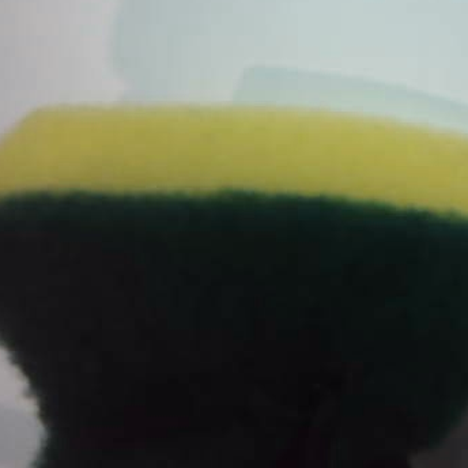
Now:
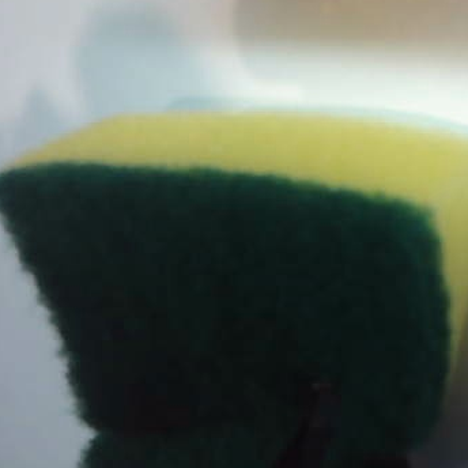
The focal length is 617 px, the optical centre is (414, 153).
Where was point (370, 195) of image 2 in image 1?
moved
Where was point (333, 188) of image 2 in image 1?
moved
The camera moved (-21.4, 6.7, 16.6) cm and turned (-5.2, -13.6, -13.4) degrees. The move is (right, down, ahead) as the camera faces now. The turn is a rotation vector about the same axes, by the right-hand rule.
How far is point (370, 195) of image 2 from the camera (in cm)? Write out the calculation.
In image 1: it moved, so can't triangulate
Estimated depth ≈ 7.7 cm
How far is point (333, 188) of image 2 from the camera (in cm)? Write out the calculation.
In image 1: it moved, so can't triangulate
Estimated depth ≈ 7.9 cm
